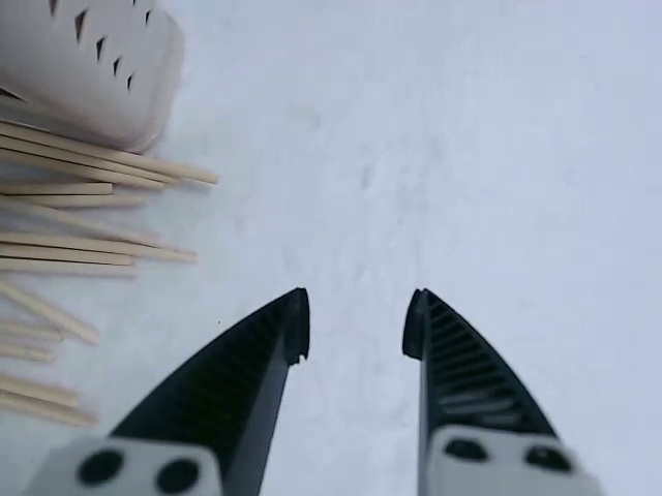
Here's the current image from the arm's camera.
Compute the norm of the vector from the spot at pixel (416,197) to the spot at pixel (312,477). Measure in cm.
15.4 cm.
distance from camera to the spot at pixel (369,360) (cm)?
24.5 cm.
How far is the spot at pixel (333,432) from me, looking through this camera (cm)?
24.3 cm.
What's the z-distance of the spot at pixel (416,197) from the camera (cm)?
24.7 cm.
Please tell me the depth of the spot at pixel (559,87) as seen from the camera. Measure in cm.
25.5 cm.
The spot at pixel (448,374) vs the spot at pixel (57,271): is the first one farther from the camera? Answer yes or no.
No.
